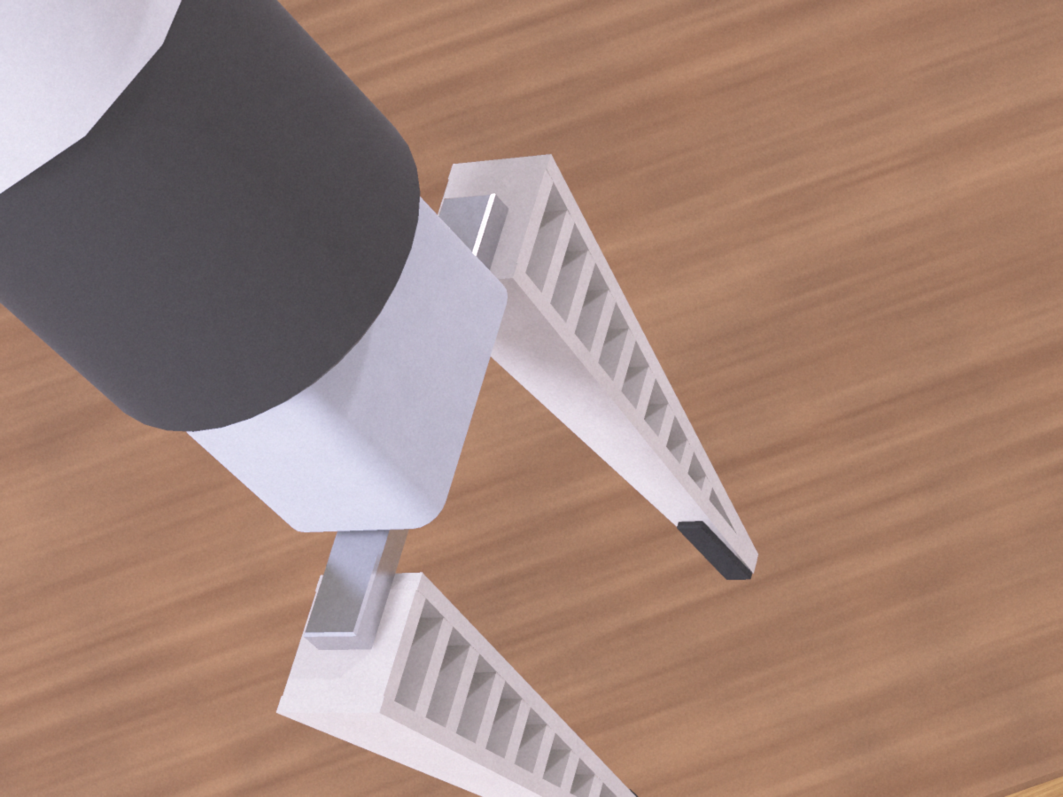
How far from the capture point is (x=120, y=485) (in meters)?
1.028

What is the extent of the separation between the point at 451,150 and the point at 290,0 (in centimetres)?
6.4

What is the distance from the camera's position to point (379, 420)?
0.616m

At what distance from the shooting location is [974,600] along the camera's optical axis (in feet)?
3.356

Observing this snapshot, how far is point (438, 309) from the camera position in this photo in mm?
632

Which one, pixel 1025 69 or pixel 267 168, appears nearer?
pixel 267 168

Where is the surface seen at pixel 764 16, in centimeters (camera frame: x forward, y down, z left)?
(104.4, -11.0, -6.7)

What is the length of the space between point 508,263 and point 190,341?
0.100 metres

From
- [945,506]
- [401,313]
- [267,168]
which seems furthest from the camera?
[945,506]

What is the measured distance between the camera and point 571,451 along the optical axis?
3.375 feet

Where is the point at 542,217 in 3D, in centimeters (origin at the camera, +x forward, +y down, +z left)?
(68.2, -3.4, -0.2)

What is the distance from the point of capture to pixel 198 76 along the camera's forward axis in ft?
1.822

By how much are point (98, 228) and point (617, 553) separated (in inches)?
18.92

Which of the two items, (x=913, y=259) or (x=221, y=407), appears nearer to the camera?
(x=221, y=407)

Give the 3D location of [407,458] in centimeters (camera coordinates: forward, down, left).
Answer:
(62.2, 1.0, 2.1)

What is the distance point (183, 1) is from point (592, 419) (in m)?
0.176

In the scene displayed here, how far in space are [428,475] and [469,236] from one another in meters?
0.058

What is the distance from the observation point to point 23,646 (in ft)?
3.353

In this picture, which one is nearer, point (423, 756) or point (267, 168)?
point (267, 168)

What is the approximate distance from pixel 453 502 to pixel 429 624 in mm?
386

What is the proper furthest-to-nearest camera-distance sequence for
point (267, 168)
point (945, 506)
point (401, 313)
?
point (945, 506) > point (401, 313) > point (267, 168)

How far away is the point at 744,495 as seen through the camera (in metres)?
1.027

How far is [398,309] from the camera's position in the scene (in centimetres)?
62.2
